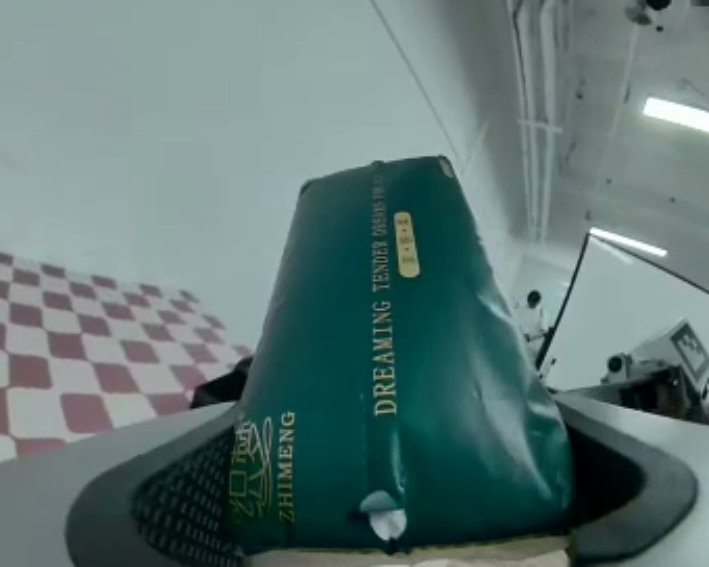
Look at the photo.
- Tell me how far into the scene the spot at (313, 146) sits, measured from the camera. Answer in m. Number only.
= 1.20
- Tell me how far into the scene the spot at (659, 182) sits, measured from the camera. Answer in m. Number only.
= 2.75
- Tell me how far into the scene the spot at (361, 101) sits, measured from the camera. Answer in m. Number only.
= 1.28
